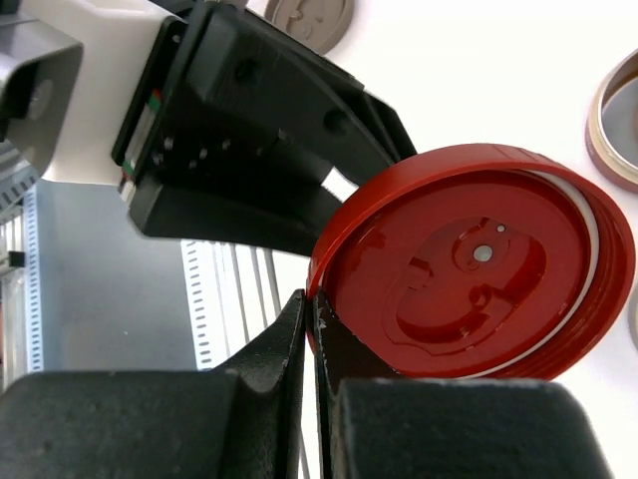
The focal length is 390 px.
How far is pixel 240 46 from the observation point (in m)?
0.10

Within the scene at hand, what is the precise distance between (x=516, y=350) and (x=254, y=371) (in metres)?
0.14

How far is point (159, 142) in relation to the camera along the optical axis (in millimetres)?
119

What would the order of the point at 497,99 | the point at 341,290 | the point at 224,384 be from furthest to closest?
the point at 497,99
the point at 341,290
the point at 224,384

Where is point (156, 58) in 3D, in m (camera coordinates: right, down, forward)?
(-0.048, -0.054, 0.114)

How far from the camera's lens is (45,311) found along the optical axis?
2.170ft

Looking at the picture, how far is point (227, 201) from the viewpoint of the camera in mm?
131

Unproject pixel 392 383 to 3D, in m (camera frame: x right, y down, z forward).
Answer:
(0.006, 0.012, 0.034)

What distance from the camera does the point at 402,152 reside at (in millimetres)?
170

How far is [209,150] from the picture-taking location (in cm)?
13.2

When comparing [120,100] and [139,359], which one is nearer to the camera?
[120,100]

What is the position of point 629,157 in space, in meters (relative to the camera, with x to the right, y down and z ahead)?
(0.251, -0.069, 0.313)

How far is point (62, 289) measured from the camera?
2.120 ft

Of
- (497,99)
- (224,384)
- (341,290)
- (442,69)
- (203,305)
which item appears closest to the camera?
(224,384)

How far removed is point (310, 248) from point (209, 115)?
6.0 centimetres

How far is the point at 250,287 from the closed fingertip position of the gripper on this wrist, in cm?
33.8

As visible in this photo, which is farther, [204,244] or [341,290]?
[204,244]

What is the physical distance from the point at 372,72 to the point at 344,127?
0.34 m

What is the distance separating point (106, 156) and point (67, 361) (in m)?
0.63

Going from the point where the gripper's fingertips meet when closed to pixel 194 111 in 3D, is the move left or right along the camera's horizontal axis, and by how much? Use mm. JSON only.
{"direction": "left", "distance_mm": 34}

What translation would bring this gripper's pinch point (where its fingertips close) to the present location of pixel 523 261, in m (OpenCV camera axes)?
(0.086, -0.013, 0.006)

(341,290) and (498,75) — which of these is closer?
(341,290)

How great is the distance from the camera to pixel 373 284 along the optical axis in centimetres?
14.8

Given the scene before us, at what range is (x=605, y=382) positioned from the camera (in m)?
0.31

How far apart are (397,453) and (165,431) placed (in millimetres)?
19

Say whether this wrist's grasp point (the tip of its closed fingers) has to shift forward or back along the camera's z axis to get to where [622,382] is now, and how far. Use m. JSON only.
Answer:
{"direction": "forward", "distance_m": 0.153}

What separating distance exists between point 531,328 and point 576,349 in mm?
18
